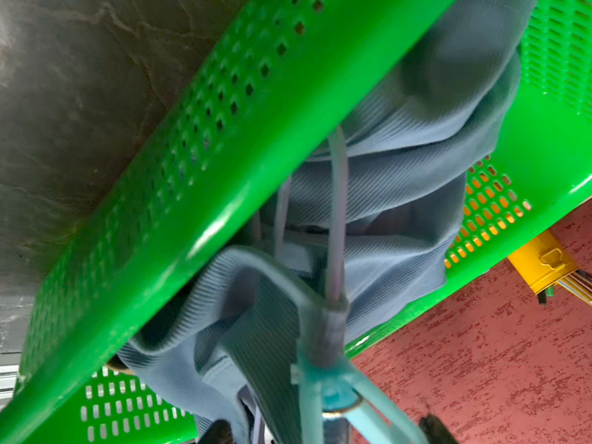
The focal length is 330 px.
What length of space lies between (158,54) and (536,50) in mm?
199

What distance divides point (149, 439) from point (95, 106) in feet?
0.70

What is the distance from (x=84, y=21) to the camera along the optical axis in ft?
0.43

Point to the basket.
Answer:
(214,106)

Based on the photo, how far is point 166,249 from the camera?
8.0 centimetres

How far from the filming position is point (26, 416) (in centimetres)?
11.4

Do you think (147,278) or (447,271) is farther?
(447,271)

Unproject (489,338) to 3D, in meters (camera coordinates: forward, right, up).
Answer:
(0.746, 0.466, -0.263)

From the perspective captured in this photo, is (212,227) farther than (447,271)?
No

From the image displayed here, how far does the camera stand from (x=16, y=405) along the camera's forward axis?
0.380 feet

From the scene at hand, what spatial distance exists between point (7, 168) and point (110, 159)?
39 millimetres

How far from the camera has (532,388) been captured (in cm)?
67.5

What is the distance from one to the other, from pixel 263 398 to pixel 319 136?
90 millimetres

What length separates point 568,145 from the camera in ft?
0.71

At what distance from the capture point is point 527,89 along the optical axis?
0.724 feet

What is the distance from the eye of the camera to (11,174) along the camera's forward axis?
0.16 meters

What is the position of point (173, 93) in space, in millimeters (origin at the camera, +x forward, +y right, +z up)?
(162, -55, 54)
